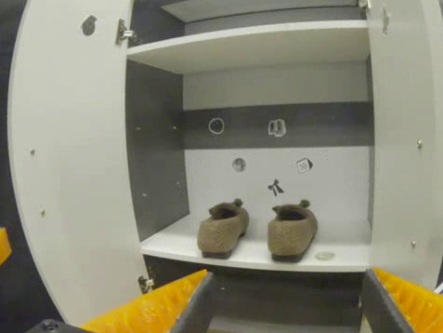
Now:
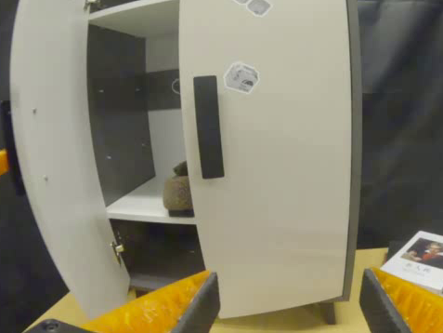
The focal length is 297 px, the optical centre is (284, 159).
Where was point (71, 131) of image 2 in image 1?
[105, 168]
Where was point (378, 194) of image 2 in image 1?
hidden
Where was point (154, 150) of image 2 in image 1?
[189, 188]
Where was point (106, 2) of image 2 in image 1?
[142, 37]
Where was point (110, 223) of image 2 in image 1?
[144, 259]
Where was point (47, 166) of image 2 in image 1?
[80, 202]
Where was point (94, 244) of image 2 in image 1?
[123, 278]
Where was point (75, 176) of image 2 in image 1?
[108, 212]
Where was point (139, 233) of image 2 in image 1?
[173, 271]
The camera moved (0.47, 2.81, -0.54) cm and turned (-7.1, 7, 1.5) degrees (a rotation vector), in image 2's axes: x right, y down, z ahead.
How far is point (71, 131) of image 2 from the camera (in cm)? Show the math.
Same point in image 1: (105, 168)
Lens distortion: too large to triangulate
Depth by eye: about 42.4 cm
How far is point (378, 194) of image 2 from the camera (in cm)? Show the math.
Same point in image 1: hidden, so can't triangulate
Depth by eye: about 105.7 cm
